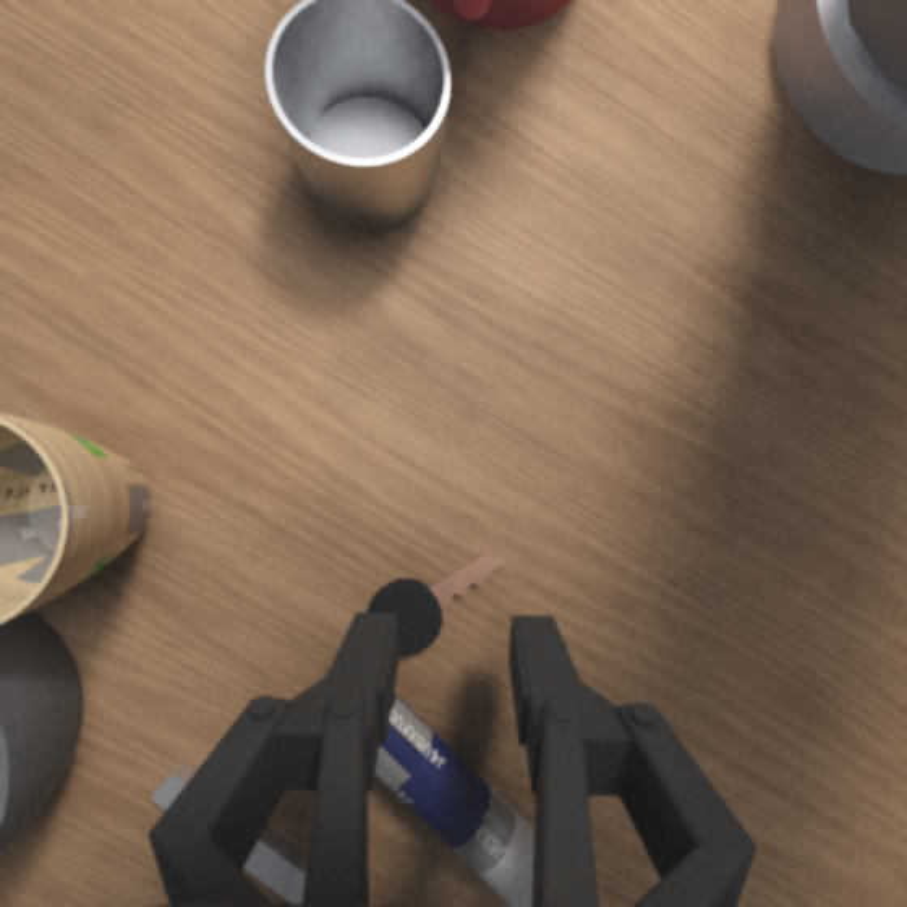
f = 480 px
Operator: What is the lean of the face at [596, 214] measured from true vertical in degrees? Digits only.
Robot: 90
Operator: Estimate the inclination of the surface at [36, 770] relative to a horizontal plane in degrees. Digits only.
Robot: 85
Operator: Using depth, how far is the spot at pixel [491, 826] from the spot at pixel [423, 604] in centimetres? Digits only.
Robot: 6.1
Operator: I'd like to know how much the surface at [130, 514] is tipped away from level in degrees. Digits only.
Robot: 78
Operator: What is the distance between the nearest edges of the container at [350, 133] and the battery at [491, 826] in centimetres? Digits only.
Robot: 13.8
